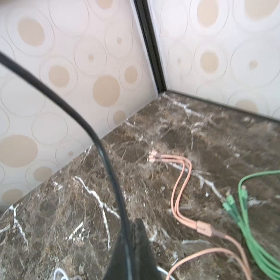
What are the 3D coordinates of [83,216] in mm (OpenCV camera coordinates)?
(-126, 161, 346)

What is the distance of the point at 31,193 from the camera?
1.505ft

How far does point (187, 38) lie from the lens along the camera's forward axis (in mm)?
459

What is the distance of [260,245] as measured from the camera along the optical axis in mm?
227

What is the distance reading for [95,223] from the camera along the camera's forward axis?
326 mm

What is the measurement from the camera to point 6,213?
0.434m

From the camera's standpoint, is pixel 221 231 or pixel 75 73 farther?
pixel 75 73

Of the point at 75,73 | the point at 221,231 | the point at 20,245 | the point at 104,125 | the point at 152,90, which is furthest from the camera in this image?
the point at 152,90

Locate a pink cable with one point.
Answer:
(182,184)

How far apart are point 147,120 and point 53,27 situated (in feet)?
1.173

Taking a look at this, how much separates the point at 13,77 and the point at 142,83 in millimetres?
419

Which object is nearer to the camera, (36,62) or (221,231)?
(221,231)

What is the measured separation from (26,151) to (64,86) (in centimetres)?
23.0

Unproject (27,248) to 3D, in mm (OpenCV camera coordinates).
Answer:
(-250, 224, 337)

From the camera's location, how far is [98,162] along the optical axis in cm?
45.6

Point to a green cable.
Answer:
[253,245]

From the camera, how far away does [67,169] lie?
480 mm

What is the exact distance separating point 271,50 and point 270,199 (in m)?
0.273

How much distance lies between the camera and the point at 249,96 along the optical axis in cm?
41.2
